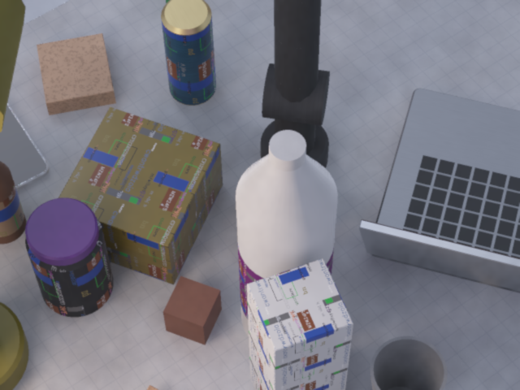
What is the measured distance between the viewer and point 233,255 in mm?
1342

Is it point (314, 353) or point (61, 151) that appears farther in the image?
point (61, 151)

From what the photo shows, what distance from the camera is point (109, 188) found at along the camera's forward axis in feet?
4.231

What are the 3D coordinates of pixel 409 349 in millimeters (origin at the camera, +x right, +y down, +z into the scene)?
(140, 145, 1205)

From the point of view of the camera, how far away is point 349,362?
1277 mm

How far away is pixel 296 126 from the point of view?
1.313m

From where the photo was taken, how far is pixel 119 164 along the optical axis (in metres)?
1.304

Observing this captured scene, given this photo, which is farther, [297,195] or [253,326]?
[253,326]

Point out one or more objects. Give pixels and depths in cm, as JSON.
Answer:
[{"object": "can", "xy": [189, 50], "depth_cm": 135.2}, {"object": "cube", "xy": [192, 310], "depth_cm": 126.1}]

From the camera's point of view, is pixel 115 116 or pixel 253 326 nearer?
pixel 253 326

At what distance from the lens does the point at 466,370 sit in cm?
127.2

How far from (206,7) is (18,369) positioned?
1.369 feet

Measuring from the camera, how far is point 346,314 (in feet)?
3.546

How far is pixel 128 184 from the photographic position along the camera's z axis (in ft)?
4.237

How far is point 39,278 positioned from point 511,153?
20.55 inches

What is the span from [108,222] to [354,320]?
10.51 inches

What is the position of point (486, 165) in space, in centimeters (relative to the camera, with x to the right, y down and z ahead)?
(24.3, -3.2, 138.3)

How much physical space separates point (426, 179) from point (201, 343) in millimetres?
300
